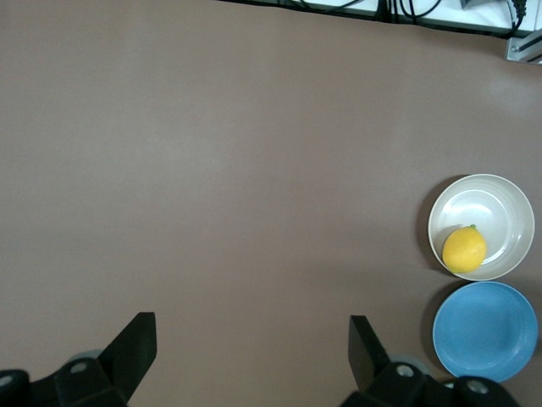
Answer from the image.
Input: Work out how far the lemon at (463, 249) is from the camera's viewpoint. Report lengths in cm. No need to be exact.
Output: Around 57 cm
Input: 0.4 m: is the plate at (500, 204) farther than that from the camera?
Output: Yep
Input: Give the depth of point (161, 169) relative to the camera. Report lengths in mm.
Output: Around 606 mm
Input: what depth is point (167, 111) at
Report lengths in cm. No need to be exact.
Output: Around 60 cm
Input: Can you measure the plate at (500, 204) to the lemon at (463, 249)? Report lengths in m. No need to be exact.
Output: Around 0.13 m
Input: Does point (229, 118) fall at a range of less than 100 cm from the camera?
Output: Yep
